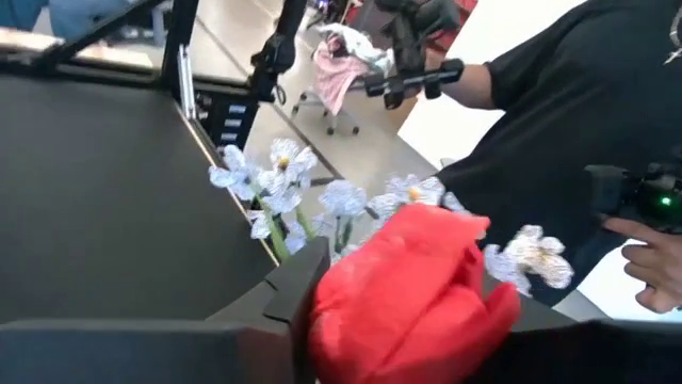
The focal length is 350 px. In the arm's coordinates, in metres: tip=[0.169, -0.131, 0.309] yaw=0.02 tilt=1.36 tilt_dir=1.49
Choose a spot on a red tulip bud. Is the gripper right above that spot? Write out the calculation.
Red tulip bud: pixel (410, 282)
Going straight down, the gripper lands: below the picture
Error right in the picture ~ -0.007 m
Error up in the picture ~ -0.033 m (measured in the arm's xy plane; from this camera angle, the point appears above the landing spot)
Picture right, in the arm's axes = (cos(yaw), sin(yaw)) = (cos(0.02), sin(0.02)) = (1.000, 0.020)
Picture up, in the arm's axes = (-sin(yaw), cos(yaw)) = (-0.020, 1.000)
Move = error right * picture right + error up * picture up = -0.007 * (1.000, 0.020) + (-0.033) * (-0.020, 1.000) = (-0.006, -0.033) m
Target = tip + move = (0.169, -0.131) + (-0.006, -0.033) = (0.163, -0.164) m
Length of the move = sqrt((-0.006)**2 + (-0.033)**2) = 0.034 m
Lined up (within 0.02 m)? 0.034 >= 0.02, so no
